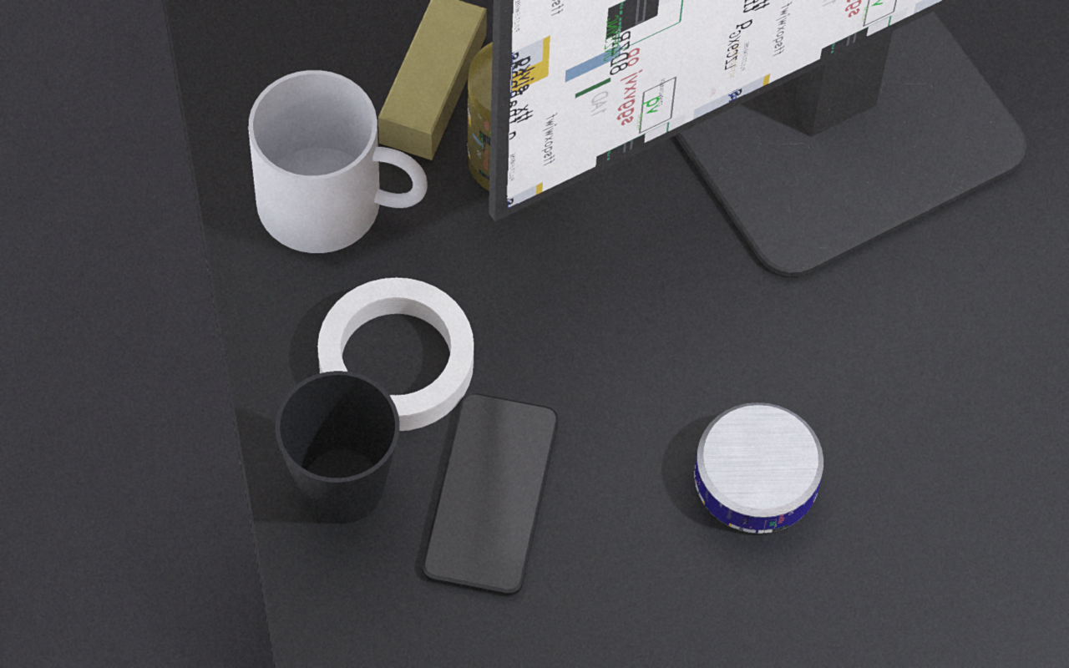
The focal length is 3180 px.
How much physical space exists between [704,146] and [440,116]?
0.624 ft

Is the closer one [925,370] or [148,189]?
[925,370]

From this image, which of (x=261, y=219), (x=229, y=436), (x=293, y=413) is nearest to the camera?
(x=293, y=413)

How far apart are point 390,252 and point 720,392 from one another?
0.254m

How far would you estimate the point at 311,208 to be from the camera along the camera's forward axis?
2179 millimetres

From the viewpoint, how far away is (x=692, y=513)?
2.147m

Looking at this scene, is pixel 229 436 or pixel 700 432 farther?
pixel 229 436

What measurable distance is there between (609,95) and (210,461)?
993 millimetres

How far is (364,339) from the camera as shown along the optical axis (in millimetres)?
2203

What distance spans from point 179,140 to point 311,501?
104.5 cm

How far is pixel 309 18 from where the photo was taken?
232.6 centimetres

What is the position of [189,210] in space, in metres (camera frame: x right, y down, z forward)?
(-0.332, -0.119, 3.054)

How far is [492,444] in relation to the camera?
2159 millimetres

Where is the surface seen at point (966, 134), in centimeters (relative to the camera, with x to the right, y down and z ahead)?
(31.0, -14.3, 228.1)

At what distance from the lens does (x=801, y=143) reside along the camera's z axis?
89.53 inches

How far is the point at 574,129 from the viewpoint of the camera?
2053 mm

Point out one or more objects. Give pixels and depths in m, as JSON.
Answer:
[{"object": "mug", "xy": [321, 143], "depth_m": 2.265}]

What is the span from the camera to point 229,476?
292.3 centimetres
